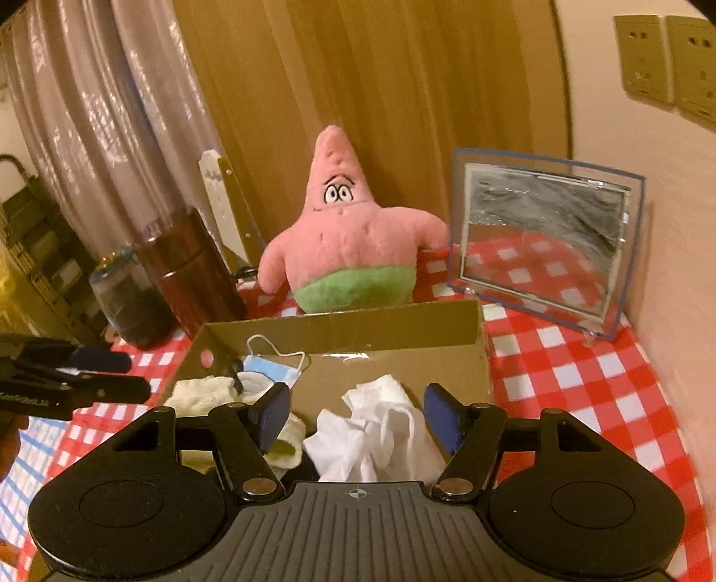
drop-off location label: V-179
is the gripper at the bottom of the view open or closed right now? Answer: it's open
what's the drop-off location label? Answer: V-179
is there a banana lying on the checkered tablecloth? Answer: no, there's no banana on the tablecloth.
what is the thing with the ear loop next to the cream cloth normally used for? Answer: it's a face mask, used to cover the nose and mouth.
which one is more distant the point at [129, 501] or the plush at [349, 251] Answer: plush at [349, 251]
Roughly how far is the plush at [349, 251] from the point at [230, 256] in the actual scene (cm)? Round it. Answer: 107
